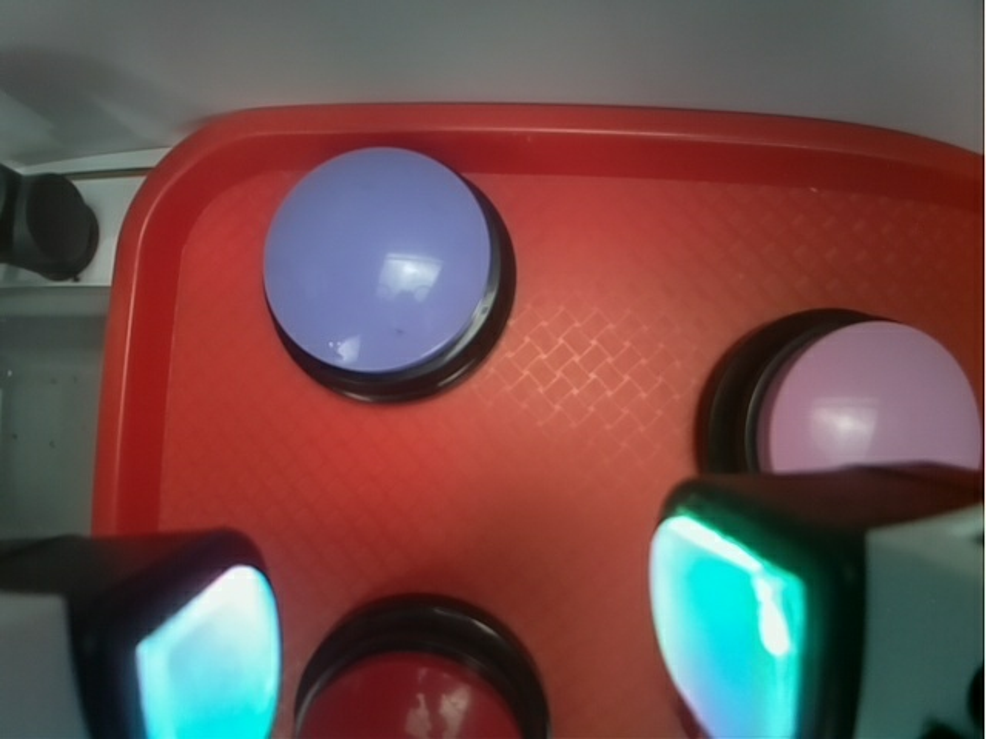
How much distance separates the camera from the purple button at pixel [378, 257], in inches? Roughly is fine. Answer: 6 in.
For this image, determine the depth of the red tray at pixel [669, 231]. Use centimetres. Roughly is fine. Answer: 18 cm.
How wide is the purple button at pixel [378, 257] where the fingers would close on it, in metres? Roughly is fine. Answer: 0.07 m.
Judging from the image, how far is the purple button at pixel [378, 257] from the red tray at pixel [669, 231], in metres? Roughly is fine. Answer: 0.11 m.
